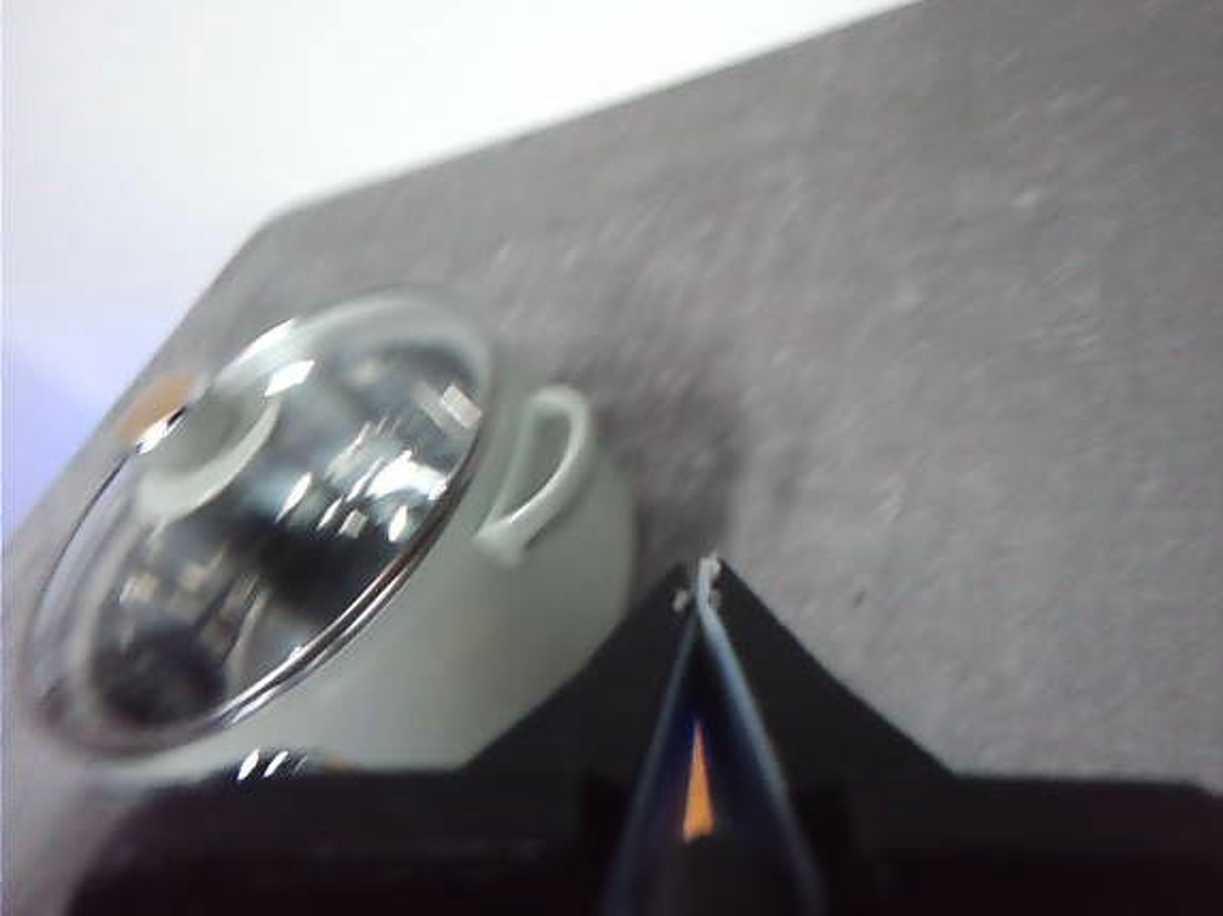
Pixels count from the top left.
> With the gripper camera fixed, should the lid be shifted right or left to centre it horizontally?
Right
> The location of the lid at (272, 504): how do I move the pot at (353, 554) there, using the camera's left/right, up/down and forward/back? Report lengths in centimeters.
Left: 3.8 centimeters; up: 2.6 centimeters; back: 0.6 centimeters
